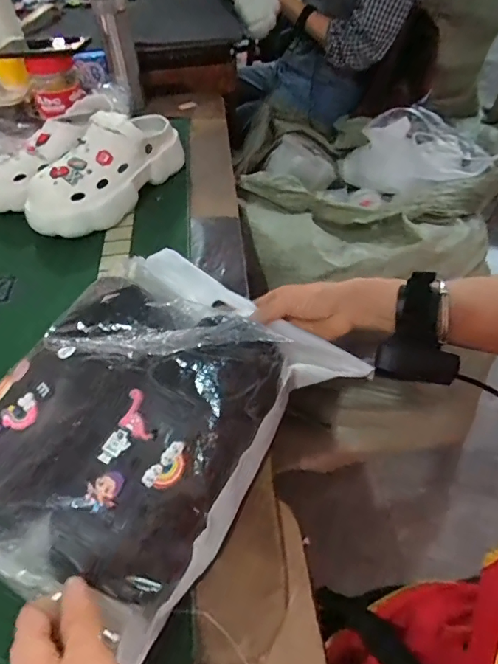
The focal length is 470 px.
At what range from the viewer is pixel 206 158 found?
0.792 metres

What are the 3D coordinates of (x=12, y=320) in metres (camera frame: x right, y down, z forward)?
(-0.301, -0.016, 0.588)

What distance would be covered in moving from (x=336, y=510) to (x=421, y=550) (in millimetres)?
199

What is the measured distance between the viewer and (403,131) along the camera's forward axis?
3.530ft

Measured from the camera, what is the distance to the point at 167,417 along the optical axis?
0.371 metres

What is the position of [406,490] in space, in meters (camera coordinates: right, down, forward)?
(0.370, 0.368, 1.159)

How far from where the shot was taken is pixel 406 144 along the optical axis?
110.6 cm

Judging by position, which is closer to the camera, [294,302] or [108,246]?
[294,302]

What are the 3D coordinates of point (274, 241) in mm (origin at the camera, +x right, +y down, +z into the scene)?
(41, -150, 755)

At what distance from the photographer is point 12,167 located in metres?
0.688

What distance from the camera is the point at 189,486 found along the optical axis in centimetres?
36.0

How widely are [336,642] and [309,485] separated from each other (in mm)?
729

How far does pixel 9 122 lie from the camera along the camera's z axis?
2.892 feet

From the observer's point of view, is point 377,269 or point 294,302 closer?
point 294,302

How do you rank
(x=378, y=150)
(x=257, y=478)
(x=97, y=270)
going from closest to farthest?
1. (x=257, y=478)
2. (x=97, y=270)
3. (x=378, y=150)

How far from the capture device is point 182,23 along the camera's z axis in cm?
120.3

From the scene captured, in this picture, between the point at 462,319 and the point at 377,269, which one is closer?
the point at 462,319

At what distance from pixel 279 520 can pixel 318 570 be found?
0.823m

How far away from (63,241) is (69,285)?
0.095 meters

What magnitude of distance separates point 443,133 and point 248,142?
1.616 feet

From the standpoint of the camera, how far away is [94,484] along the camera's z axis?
1.154 feet

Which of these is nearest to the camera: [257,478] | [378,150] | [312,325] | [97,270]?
[257,478]
